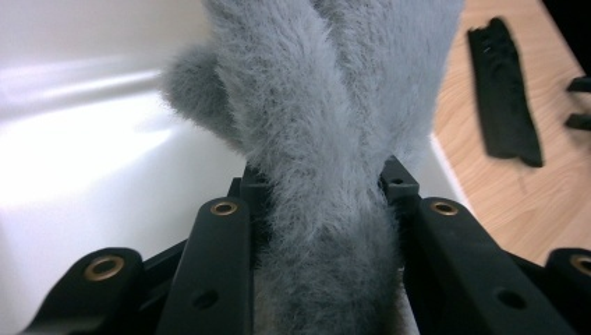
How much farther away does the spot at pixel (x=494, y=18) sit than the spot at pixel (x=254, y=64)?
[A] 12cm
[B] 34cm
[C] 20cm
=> [B]
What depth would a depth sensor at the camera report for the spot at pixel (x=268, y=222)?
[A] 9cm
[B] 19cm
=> [A]
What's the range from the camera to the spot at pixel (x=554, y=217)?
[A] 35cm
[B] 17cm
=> [A]
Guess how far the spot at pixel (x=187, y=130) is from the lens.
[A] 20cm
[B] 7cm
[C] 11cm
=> [A]
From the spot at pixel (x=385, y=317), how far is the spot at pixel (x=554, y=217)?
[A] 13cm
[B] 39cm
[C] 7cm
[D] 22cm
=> [B]
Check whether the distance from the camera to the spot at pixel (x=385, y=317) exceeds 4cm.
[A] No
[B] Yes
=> [B]
